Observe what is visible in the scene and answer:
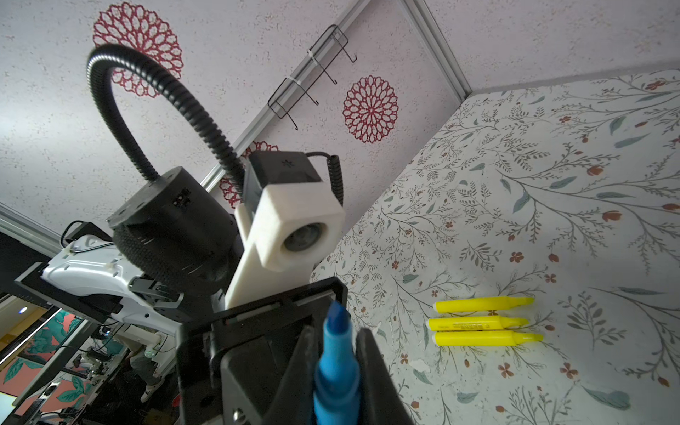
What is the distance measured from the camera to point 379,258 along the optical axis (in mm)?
538

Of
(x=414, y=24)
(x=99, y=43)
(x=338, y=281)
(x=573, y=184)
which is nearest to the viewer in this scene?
(x=338, y=281)

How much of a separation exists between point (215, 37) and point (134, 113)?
0.256 m

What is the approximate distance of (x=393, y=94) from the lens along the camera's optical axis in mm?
699

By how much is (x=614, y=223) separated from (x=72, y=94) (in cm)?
97.5

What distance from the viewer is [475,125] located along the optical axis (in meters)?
0.574

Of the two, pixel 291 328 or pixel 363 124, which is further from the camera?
pixel 363 124

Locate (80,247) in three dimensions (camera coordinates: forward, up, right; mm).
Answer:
(296, -46, -321)

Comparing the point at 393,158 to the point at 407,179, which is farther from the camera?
the point at 393,158

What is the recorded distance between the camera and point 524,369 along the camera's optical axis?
10.09 inches

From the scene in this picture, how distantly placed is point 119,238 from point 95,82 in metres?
0.079

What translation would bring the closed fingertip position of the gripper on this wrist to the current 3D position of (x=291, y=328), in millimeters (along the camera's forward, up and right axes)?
(24, -5, -24)

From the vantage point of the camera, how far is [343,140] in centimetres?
70.4

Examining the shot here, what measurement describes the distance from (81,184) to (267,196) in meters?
0.774

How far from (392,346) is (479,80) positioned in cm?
68.9

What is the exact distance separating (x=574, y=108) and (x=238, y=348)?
0.580 metres

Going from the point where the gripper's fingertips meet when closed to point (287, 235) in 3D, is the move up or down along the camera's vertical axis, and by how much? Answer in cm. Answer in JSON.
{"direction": "up", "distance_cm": 4.1}

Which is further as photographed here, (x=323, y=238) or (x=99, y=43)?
(x=99, y=43)

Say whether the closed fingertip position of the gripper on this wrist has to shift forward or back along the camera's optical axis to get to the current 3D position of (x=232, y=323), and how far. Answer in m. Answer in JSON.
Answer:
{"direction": "forward", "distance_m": 0.020}

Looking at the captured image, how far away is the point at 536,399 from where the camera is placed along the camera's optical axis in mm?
237

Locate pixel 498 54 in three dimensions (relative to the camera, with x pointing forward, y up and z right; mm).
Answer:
(565, 343, 384)

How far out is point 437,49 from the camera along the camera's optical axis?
0.672 m

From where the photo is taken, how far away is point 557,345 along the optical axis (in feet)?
0.817

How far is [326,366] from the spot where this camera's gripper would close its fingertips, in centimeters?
2.5

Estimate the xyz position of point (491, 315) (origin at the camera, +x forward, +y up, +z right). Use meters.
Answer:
(0.311, -0.131, 0.201)

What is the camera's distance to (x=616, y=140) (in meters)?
0.326

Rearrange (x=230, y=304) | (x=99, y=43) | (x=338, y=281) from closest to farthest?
(x=230, y=304) → (x=338, y=281) → (x=99, y=43)
